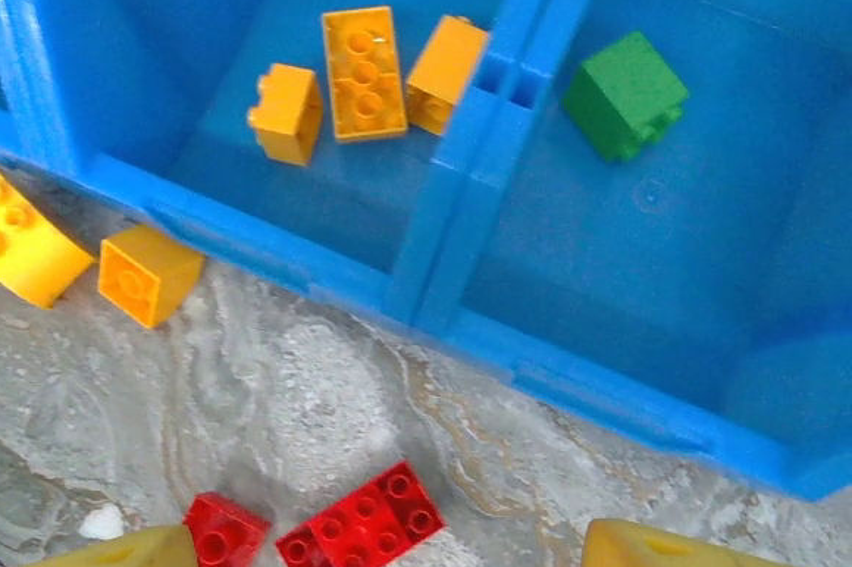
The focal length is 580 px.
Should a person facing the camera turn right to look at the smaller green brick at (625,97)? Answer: no
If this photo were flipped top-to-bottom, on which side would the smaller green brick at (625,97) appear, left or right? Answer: right
